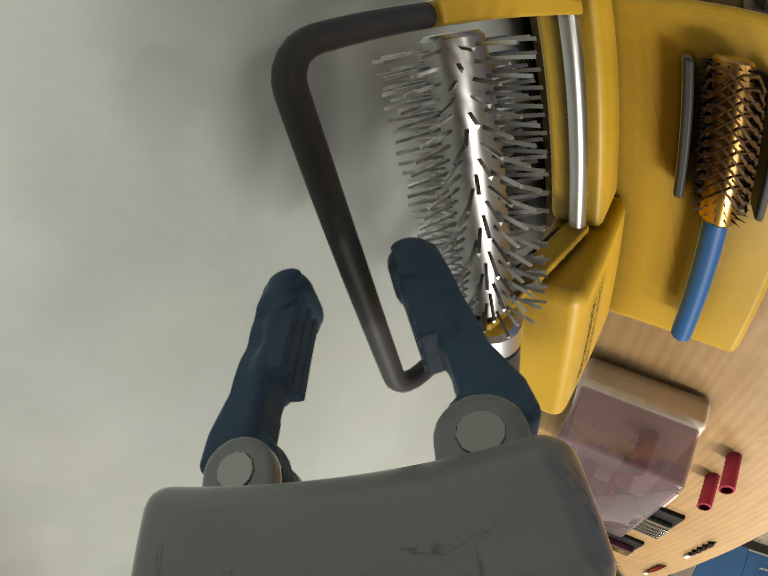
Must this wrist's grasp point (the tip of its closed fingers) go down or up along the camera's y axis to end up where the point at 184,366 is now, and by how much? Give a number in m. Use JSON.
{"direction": "down", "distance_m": 0.036}

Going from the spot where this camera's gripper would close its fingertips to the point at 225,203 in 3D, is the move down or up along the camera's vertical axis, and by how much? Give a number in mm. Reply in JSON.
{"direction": "up", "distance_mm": 33}

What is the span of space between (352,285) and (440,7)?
0.097 metres

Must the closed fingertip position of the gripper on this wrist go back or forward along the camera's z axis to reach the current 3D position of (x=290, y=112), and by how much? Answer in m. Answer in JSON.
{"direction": "back", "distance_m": 0.037}

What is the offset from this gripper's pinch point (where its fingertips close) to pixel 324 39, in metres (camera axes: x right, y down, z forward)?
(-0.006, -0.063, -0.042)

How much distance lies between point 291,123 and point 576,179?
184mm

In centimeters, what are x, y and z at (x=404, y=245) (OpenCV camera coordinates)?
(0.6, -1.3, 10.9)

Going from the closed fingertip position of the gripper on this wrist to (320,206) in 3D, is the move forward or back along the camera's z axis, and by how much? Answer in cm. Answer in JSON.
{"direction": "back", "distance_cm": 1.9}

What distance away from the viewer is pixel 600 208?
220mm

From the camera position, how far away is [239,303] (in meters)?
0.156

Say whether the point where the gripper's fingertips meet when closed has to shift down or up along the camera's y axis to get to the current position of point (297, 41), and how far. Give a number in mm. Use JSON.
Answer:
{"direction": "up", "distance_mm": 61}

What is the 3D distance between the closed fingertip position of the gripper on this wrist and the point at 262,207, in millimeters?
61

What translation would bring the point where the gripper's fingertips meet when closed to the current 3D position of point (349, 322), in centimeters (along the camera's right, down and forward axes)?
(-1.0, 2.2, 9.1)

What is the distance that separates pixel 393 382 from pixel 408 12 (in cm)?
14.0

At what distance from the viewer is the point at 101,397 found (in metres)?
0.115

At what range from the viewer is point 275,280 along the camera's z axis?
0.367 ft

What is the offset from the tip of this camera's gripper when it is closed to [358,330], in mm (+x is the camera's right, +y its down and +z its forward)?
(-5, 27, 99)

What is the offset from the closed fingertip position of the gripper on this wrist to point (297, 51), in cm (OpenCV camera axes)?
(-1.2, -5.8, -4.4)

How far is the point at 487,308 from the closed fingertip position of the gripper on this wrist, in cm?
7.6

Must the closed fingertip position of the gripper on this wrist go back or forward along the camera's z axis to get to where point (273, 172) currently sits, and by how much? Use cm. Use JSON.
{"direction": "forward", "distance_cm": 2.8}
